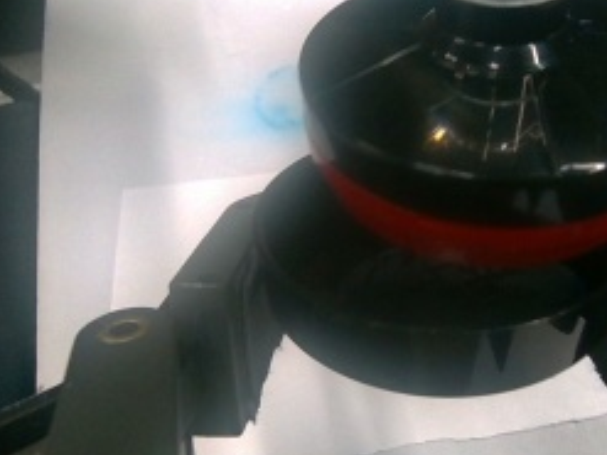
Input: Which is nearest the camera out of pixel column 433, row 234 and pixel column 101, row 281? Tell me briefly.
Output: Closer: pixel column 433, row 234
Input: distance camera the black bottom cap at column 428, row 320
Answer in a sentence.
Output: That's 7.2 cm.
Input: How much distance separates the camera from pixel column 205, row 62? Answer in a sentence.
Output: Pixel column 205, row 62 sits about 24.6 cm away.
